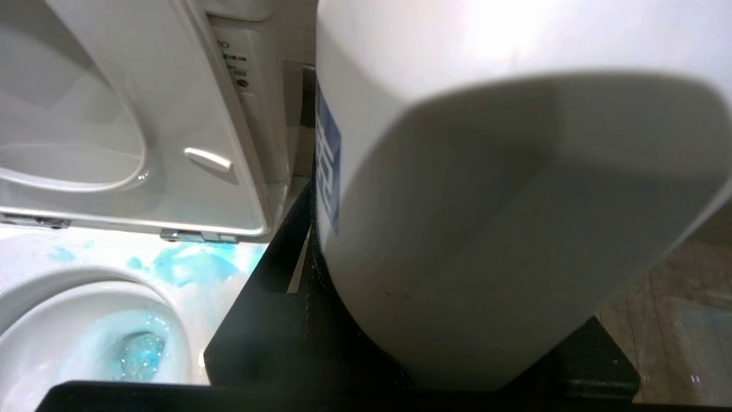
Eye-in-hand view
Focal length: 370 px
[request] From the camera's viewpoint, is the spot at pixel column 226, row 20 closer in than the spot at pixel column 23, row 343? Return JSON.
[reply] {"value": true}
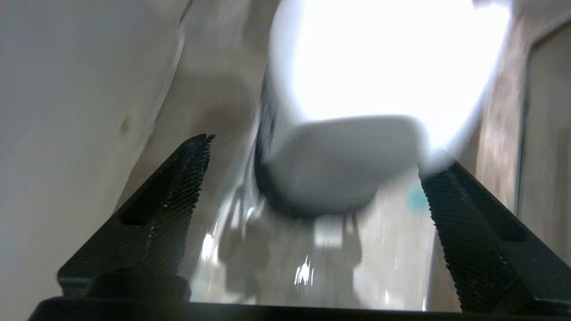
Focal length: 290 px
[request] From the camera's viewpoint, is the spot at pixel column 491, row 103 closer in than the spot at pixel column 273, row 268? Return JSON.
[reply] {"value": false}
